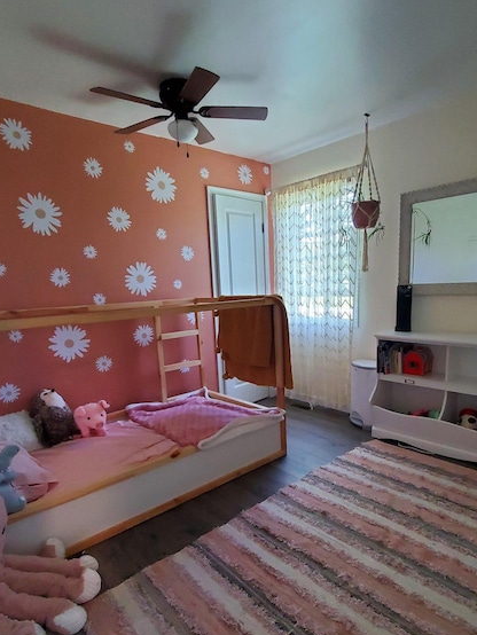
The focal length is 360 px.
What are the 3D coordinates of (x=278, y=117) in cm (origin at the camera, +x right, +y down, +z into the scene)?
(32, -147, 292)

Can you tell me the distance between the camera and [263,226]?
3.95 meters

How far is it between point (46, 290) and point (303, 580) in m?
2.48

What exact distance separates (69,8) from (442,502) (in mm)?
3031

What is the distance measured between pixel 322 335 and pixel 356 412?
0.84m

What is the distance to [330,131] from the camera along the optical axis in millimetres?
3203

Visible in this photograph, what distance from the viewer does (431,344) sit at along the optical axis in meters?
2.63

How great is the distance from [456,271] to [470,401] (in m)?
1.00

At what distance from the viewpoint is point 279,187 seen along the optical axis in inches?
154

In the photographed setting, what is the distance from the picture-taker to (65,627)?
1271 millimetres

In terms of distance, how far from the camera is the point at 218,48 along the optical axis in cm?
210

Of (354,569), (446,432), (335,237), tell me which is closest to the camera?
(354,569)

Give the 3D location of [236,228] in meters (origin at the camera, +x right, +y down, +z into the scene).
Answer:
(0.02, -0.84, 3.74)

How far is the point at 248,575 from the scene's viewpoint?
4.88 ft

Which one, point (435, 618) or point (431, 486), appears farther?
point (431, 486)

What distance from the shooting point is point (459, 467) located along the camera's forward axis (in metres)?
2.21

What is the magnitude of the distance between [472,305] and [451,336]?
0.30 metres

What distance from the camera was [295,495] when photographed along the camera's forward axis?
2.07 m

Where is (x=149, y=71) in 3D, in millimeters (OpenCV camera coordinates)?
(-484, -1386, 2350)

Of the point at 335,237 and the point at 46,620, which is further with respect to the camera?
the point at 335,237

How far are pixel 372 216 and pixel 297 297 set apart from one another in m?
1.26

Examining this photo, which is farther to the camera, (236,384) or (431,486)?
(236,384)

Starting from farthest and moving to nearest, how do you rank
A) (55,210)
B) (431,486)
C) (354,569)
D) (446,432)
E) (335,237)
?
(335,237) > (55,210) > (446,432) > (431,486) > (354,569)
